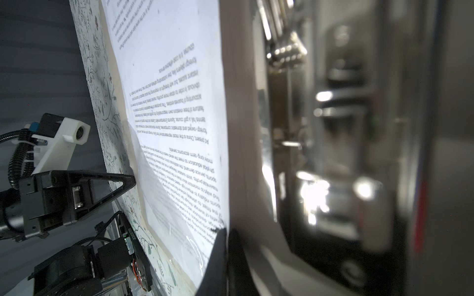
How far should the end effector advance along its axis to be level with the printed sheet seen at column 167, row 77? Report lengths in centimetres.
5.0 centimetres
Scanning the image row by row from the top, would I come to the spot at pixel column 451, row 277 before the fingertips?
No
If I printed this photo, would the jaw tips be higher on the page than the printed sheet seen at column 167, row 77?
No
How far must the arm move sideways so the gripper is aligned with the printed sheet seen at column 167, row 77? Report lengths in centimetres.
Left by 3.7 centimetres
